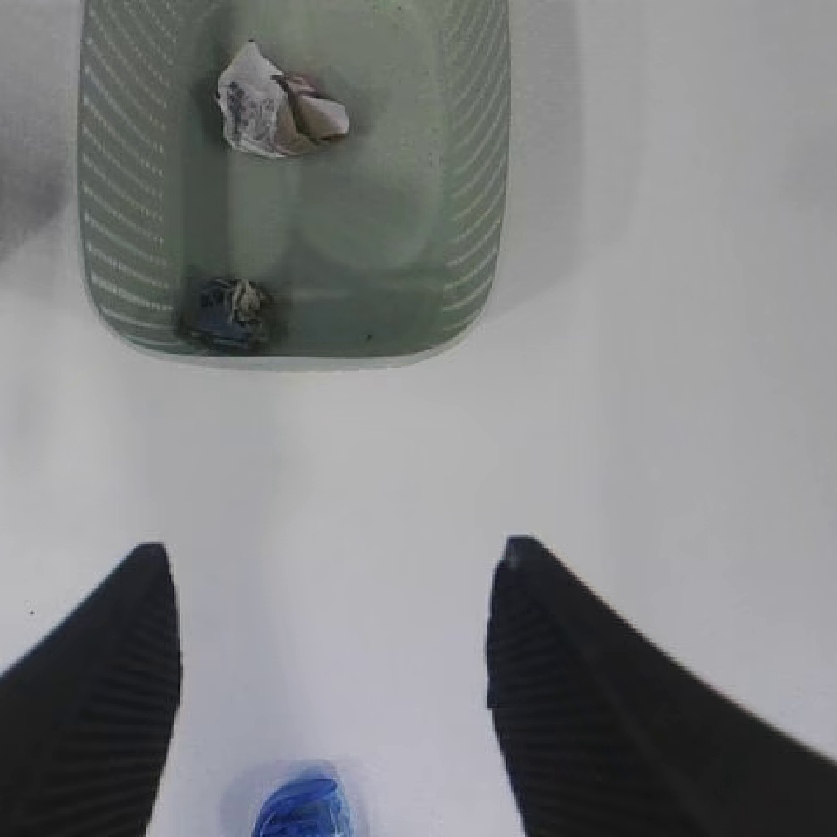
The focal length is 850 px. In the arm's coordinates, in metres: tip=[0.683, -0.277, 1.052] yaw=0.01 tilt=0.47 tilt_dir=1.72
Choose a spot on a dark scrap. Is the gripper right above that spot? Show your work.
Dark scrap: at (225, 313)
Spot straight below the gripper: (357, 462)
Offset right in the picture ≈ -0.056 m
Offset up in the picture ≈ 0.067 m
Picture right, in the arm's axes = (cos(yaw), sin(yaw)) = (cos(0.01), sin(0.01)) = (1.000, 0.010)
Picture up, in the arm's axes = (-sin(yaw), cos(yaw)) = (-0.010, 1.000)
Move = offset right * picture right + offset up * picture up = -0.056 * (1.000, 0.010) + 0.067 * (-0.010, 1.000) = (-0.057, 0.066) m
Target = tip + move = (0.683, -0.277) + (-0.057, 0.066) = (0.626, -0.211) m
Distance to move = sqrt((-0.057)^2 + 0.066^2) = 0.087 m
Lined up (within 0.02 m)? 0.087 >= 0.02, so no
